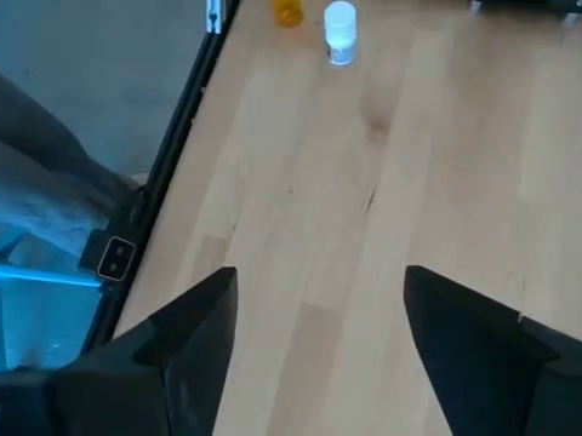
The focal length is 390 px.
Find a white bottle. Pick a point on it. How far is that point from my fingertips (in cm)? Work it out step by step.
Where the fingertips would meet: pixel (330, 282), depth ≈ 10.9 cm
White bottle: pixel (338, 30), depth ≈ 42.5 cm
Forward = object depth - fingertip depth = 42.5 - 10.9 = 31.6 cm
Right of the fingertips ≈ 4.1 cm
Down from the fingertips ≈ -22.0 cm
Total distance = √(forward² + right² + down²) = √(31.6² + 4.1² + (-22.0)²) = 38.7 cm
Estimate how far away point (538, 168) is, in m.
0.41
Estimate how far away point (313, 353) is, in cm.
39.3
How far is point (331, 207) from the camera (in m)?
0.43
